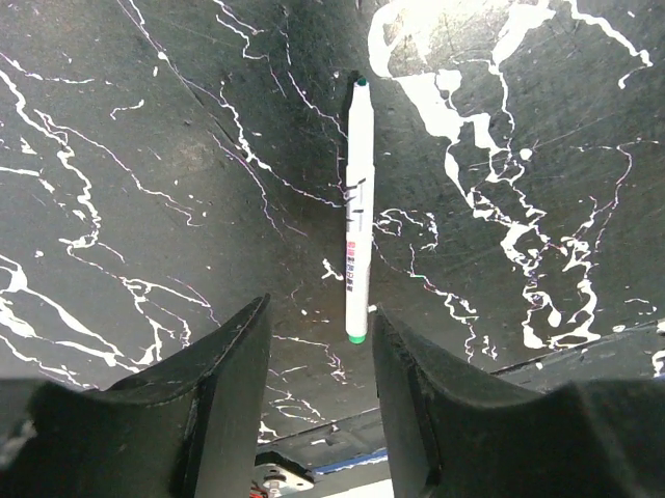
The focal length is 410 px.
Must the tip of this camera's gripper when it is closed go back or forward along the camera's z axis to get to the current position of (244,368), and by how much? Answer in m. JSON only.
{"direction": "back", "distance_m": 0.049}

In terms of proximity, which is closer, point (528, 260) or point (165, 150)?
point (165, 150)

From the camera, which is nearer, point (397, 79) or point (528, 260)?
point (397, 79)

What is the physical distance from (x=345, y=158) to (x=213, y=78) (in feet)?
0.167

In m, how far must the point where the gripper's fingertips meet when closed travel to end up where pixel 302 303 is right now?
0.051

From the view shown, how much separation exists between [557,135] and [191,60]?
126 millimetres

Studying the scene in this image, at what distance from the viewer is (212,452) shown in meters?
0.074

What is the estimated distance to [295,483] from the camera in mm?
360

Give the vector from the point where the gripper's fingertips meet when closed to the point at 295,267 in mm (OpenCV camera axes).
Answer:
(-11, -12, 33)

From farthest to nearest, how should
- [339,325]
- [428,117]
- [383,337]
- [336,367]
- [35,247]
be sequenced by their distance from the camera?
1. [336,367]
2. [339,325]
3. [35,247]
4. [428,117]
5. [383,337]

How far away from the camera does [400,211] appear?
0.537 feet

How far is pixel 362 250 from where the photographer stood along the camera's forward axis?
163 mm

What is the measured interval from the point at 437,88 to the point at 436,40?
0.57 inches

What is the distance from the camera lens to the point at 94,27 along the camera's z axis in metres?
0.115

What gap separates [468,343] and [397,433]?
0.487ft

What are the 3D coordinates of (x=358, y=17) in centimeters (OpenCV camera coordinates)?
(1.0, -6.7, 11.6)

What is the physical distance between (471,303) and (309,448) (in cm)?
19.5

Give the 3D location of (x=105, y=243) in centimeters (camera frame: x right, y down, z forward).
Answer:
(-9.1, -0.4, 16.8)

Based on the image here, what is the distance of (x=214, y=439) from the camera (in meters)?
0.075

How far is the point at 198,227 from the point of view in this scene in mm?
165

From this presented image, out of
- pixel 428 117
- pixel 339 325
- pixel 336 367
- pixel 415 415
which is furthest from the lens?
pixel 336 367

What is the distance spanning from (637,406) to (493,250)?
0.157 metres

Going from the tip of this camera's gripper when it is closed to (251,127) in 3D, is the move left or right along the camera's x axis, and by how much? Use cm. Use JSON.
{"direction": "left", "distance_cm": 2.3}

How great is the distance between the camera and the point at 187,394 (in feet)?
0.203

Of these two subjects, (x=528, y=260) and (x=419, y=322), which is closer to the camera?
(x=528, y=260)

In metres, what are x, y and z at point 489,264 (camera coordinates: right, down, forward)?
(0.075, 0.006, 0.186)

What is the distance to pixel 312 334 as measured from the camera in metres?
0.216
